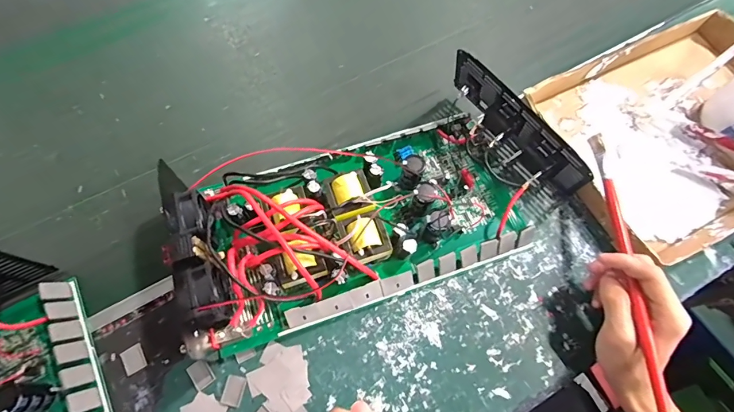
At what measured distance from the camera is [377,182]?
16.42 inches

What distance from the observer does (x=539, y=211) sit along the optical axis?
1.404 ft

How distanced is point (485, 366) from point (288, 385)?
188 millimetres

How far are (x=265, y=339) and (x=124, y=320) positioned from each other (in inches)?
5.87

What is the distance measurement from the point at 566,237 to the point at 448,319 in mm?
160

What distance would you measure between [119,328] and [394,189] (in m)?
0.316

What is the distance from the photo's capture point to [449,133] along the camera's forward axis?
17.56 inches

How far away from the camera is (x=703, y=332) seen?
2.716 ft

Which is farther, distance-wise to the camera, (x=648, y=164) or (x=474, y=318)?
(x=648, y=164)

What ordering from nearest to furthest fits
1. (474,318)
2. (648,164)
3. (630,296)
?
(630,296)
(474,318)
(648,164)

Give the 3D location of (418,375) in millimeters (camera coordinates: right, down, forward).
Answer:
(49, 162, 363)

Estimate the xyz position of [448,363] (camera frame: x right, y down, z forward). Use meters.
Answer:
(0.078, 0.152, 0.367)

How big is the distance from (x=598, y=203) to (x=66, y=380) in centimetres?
54.3

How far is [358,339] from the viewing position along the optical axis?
0.375 m

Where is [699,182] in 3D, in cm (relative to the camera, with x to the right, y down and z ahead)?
(38.4, -2.7, 44.1)

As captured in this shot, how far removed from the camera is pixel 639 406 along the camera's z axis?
1.089 feet

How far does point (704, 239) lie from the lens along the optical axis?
1.289ft

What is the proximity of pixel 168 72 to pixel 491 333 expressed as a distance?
665mm

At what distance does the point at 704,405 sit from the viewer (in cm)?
79.2

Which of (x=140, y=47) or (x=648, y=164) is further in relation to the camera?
(x=140, y=47)

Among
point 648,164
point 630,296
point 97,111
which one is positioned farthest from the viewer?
point 97,111

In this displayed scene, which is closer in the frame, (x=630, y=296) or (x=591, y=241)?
(x=630, y=296)

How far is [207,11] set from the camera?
26.96 inches
